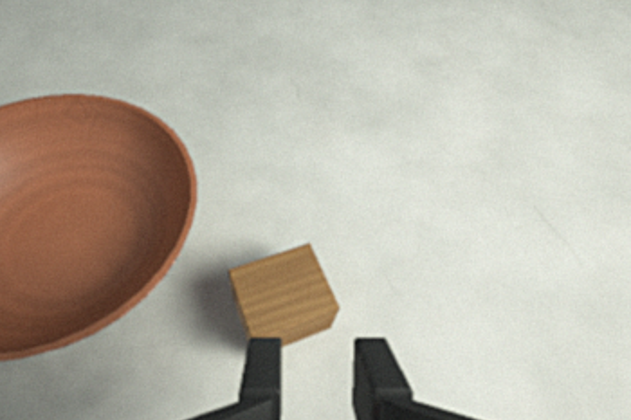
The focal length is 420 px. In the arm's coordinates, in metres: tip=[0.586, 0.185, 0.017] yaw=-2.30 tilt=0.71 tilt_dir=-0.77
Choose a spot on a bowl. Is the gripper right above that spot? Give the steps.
Bowl: pixel (26, 228)
Spot straight below the gripper: (298, 408)
Error right in the picture ≈ -0.147 m
Error up in the picture ≈ 0.086 m
Picture right, in the arm's axes = (cos(yaw), sin(yaw)) = (cos(-2.30), sin(-2.30)) = (-0.666, -0.746)
Picture up, in the arm's axes = (-sin(yaw), cos(yaw)) = (0.746, -0.666)
Move = error right × picture right + error up × picture up = -0.147 × (-0.666, -0.746) + 0.086 × (0.746, -0.666) = (0.162, 0.052) m
Goal = tip + move = (0.586, 0.185) + (0.162, 0.052) = (0.748, 0.237) m
Length of the move = √(0.162² + 0.052²) = 0.170 m
Lined up (within 0.02 m)? 0.170 ≥ 0.02, so no
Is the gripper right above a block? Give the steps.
Block: pixel (283, 296)
Spot straight below the gripper: (298, 408)
Error right in the picture ≈ -0.008 m
Error up in the picture ≈ 0.041 m
Picture right, in the arm's axes = (cos(yaw), sin(yaw)) = (cos(-2.30), sin(-2.30)) = (-0.666, -0.746)
Picture up, in the arm's axes = (-sin(yaw), cos(yaw)) = (0.746, -0.666)
Move = error right × picture right + error up × picture up = -0.008 × (-0.666, -0.746) + 0.041 × (0.746, -0.666) = (0.036, -0.021) m
Goal = tip + move = (0.586, 0.185) + (0.036, -0.021) = (0.622, 0.164) m
Length of the move = √(0.036² + (-0.021)²) = 0.042 m
Lined up (within 0.02 m)? 0.042 ≥ 0.02, so no
